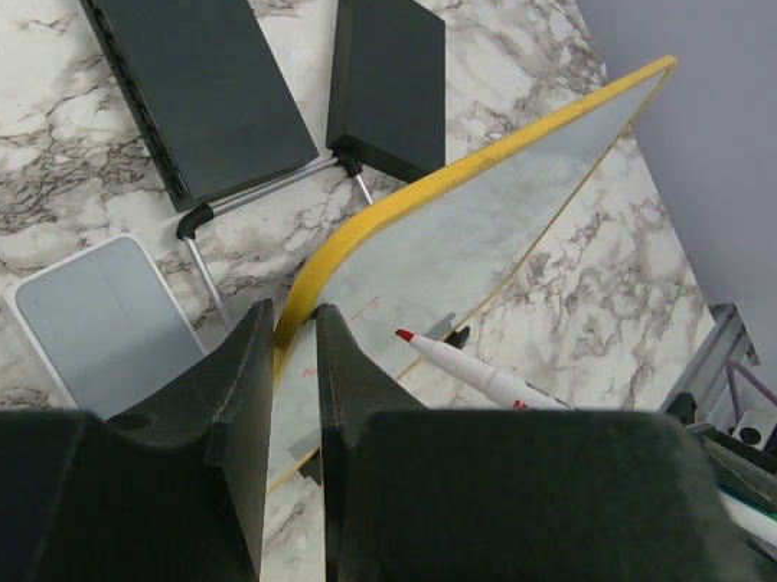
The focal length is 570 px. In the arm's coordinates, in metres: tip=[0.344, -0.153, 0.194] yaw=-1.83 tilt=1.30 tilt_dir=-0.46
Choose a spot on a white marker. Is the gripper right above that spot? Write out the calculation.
White marker: at (508, 391)
Spot straight below the gripper: (120, 380)
Offset right in the picture ≈ 0.063 m
Offset up in the picture ≈ -0.016 m
Picture right, in the arm's axes = (cos(yaw), sin(yaw)) = (cos(-1.83), sin(-1.83)) = (-0.256, -0.967)
Picture up, in the arm's axes = (-sin(yaw), cos(yaw)) = (0.967, -0.256)
Move = offset right × picture right + offset up × picture up = 0.063 × (-0.256, -0.967) + (-0.016) × (0.967, -0.256) = (-0.032, -0.057) m
Goal = tip + move = (0.344, -0.153) + (-0.032, -0.057) = (0.312, -0.210) m
Distance to move = √((-0.032)² + (-0.057)²) = 0.065 m
Lined up (within 0.02 m)? 0.065 ≥ 0.02, so no
